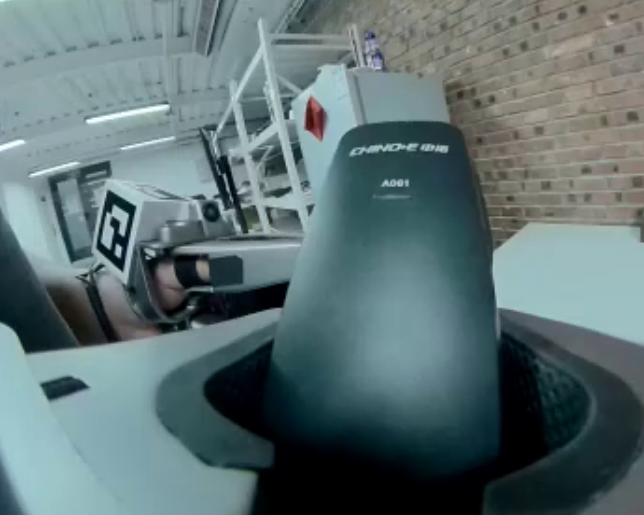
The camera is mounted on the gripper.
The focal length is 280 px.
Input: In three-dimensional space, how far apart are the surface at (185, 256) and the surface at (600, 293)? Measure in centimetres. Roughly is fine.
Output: approximately 85 cm
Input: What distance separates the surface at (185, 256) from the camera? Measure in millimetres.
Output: approximately 203 mm
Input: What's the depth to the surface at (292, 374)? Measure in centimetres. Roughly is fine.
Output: approximately 8 cm
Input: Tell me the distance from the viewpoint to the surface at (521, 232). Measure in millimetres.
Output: approximately 982 mm
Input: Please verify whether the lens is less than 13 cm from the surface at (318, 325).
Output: yes
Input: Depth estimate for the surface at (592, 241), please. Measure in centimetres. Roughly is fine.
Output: approximately 70 cm
